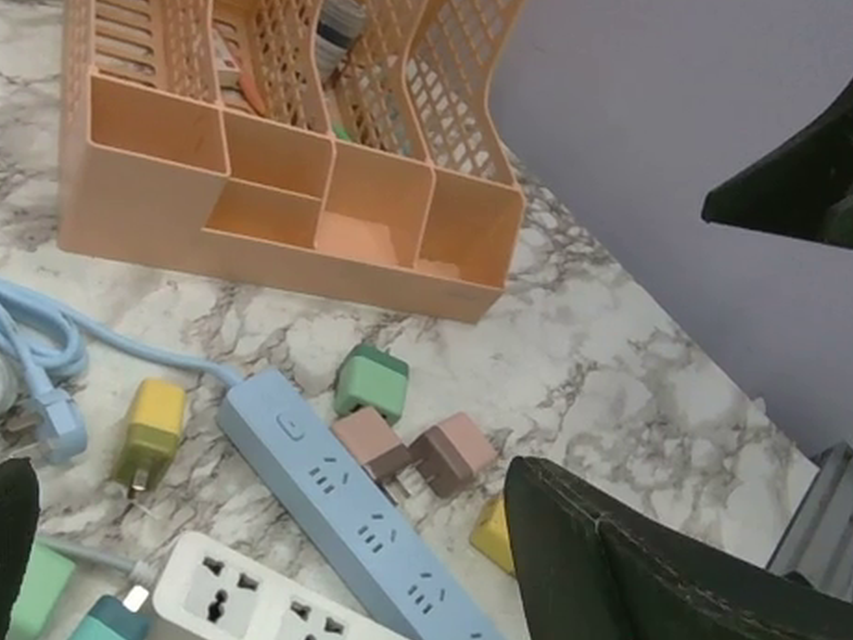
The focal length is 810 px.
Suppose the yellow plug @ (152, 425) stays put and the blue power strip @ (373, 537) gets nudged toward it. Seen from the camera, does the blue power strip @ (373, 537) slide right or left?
left
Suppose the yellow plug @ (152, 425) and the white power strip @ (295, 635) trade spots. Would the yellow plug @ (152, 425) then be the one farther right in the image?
yes
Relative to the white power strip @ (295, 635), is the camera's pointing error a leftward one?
no
